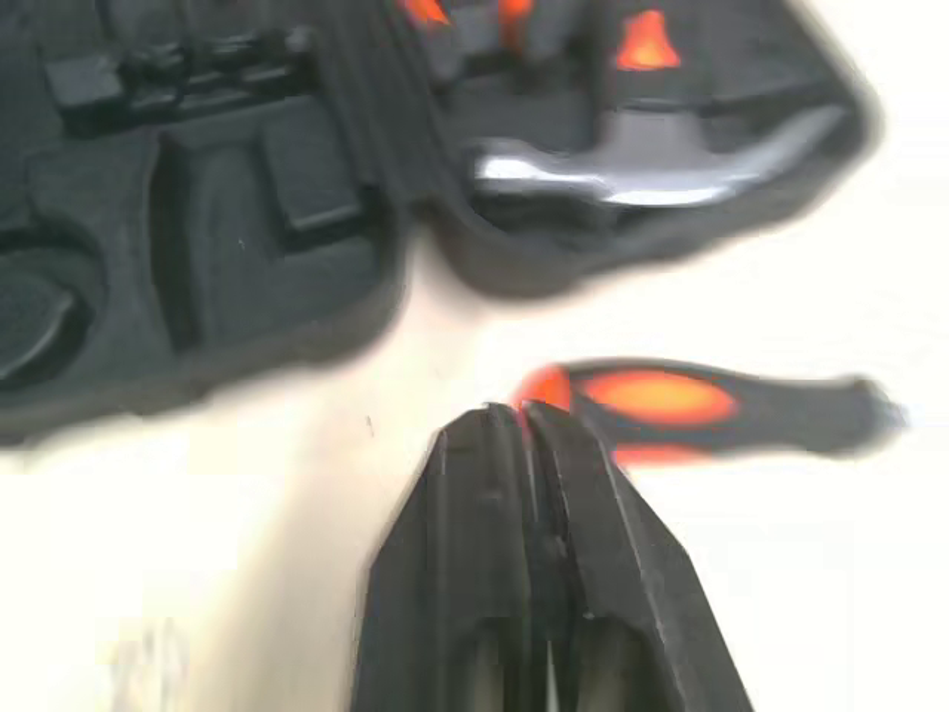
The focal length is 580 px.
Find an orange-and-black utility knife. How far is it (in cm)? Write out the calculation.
Location: (657, 411)
Endpoints: (708, 368), (708, 456)
Size in pixels = 456 − 368 = 88 px
Actual size ≈ 2.2 cm
Depth = focal length × actual size ÷ size in pixels = 580 × 2.2 ÷ 88 = 14.5 cm
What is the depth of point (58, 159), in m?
0.160
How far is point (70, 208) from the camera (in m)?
0.150
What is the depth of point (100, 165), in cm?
16.0
